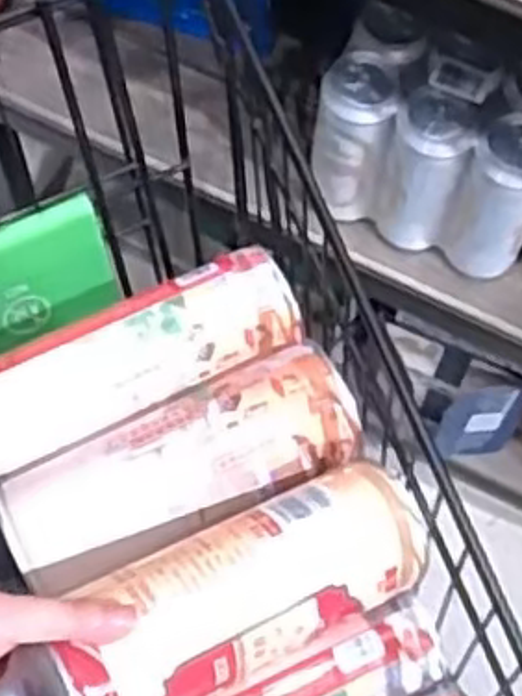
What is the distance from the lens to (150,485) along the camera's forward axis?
2.113 ft

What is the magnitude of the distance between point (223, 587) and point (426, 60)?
0.499m

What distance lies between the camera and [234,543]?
1.938 ft

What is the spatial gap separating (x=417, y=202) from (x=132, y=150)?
308 mm

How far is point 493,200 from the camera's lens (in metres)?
0.884

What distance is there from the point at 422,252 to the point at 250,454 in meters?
0.416

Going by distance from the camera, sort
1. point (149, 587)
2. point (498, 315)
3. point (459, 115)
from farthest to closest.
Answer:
point (498, 315), point (459, 115), point (149, 587)

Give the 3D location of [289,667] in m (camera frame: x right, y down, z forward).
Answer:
(0.017, 0.186, 0.656)

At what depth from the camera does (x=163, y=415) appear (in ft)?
2.176

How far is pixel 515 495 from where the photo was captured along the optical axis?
4.378 feet

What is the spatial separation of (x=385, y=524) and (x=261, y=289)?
0.563 ft

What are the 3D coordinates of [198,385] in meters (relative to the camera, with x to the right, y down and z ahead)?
(-0.038, 0.023, 0.683)

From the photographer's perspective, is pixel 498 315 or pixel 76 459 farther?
pixel 498 315

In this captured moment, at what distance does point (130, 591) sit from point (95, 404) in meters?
0.158

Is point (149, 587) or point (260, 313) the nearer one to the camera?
point (149, 587)

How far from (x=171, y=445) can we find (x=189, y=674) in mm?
139

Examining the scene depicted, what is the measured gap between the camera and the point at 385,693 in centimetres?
65.1

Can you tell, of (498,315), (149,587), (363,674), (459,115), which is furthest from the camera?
(498,315)

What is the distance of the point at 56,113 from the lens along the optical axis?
1112 mm

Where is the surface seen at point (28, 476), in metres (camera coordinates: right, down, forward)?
(-0.135, 0.075, 0.655)

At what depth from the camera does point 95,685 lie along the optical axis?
54.8 centimetres

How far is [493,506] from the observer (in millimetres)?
1364

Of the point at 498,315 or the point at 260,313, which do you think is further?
the point at 498,315
